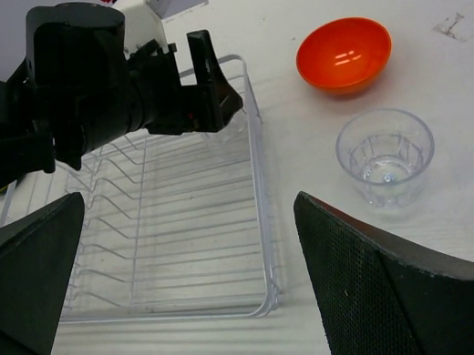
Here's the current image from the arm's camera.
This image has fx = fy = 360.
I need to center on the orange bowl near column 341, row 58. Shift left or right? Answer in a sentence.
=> The orange bowl lies to the gripper's right.
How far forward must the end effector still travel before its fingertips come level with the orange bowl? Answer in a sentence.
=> Only counting the approach direction, the orange bowl is forward of the fingertip plane by 314mm.
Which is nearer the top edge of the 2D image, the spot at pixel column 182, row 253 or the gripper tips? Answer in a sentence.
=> The gripper tips are closer to the top edge than the spot at pixel column 182, row 253.
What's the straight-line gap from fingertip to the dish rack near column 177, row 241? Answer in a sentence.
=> The distance separating the dish rack from the fingertips is 367mm.
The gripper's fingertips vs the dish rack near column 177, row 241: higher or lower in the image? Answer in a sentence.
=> The gripper's fingertips are higher in the image.
